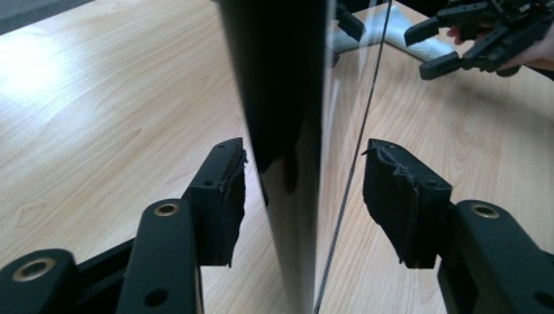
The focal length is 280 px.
The distance from the camera to the spot at pixel [527, 102] is 417 millimetres.
In camera coordinates, the spot at pixel [38, 241] has a depth of 195 millimetres.
The camera is separated from the spot at pixel [425, 134] by 336 millimetres.
The camera sees the spot at pixel [229, 109] at a depth of 295 millimetres.
